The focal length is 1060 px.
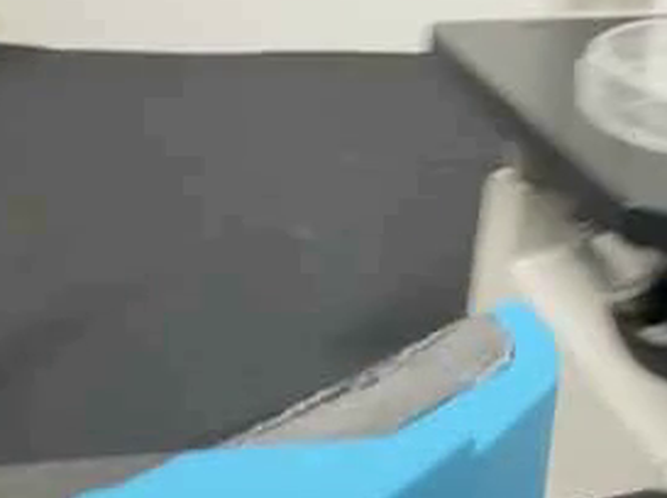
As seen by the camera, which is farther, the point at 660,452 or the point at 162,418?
the point at 162,418

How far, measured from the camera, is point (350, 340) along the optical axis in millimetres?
546

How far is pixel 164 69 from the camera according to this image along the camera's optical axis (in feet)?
3.101

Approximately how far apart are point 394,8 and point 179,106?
248mm

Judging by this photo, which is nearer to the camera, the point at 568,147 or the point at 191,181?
the point at 568,147

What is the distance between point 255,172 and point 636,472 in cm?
46.7

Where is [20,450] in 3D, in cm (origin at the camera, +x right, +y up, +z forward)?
(-13.2, -8.5, 47.0)

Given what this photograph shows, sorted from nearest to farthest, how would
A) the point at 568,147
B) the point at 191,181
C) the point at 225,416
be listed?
the point at 568,147, the point at 225,416, the point at 191,181

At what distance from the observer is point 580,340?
14.10 inches

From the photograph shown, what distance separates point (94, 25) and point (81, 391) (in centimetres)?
57.8

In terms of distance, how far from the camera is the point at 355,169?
0.747m

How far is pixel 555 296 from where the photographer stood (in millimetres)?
383

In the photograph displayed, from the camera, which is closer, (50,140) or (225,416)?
(225,416)

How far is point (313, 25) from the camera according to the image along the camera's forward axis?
99.9cm

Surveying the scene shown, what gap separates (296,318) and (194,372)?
0.228 feet

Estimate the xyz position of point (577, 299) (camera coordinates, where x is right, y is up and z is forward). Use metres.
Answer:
(0.087, -0.018, 0.377)

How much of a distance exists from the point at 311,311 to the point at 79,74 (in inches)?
17.82

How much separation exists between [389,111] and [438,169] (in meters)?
0.124

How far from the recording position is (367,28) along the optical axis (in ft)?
3.280

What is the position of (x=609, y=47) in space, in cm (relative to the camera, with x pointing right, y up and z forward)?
(8.2, 6.0, 30.8)

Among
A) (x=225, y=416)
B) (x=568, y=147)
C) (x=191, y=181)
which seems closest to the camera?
(x=568, y=147)

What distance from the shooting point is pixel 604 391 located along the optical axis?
1.094ft

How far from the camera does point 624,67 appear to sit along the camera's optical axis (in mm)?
292
